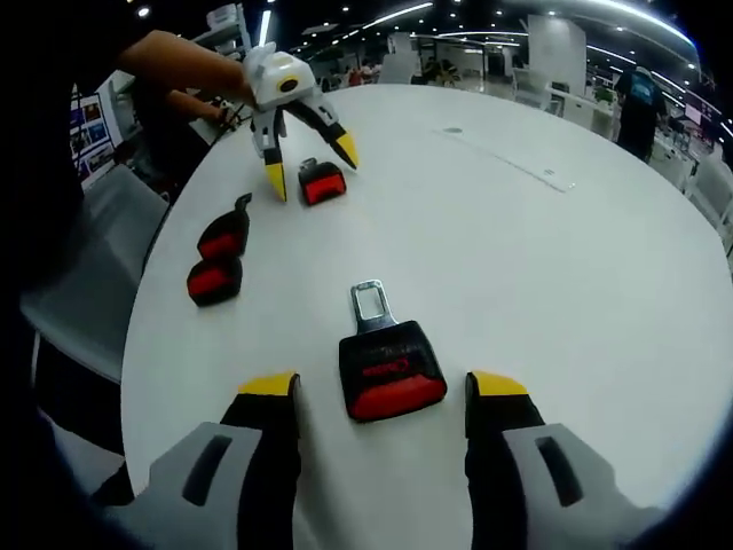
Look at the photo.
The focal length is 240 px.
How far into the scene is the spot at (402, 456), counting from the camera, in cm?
9.9 centimetres.
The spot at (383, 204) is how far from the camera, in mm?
255 millimetres.
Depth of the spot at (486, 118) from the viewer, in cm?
48.4 centimetres.
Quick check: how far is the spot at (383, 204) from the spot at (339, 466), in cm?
23.8 centimetres.
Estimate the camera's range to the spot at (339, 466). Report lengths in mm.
98 millimetres.
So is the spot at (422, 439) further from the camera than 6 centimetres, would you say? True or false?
True.
